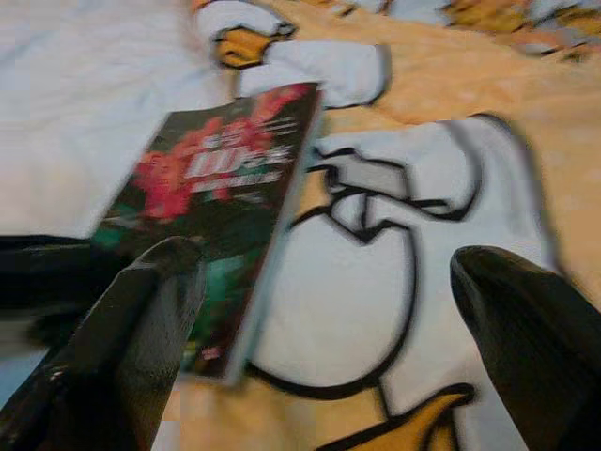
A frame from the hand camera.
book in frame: Yes
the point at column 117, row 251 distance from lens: 218mm
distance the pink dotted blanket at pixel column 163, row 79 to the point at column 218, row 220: Not in the image
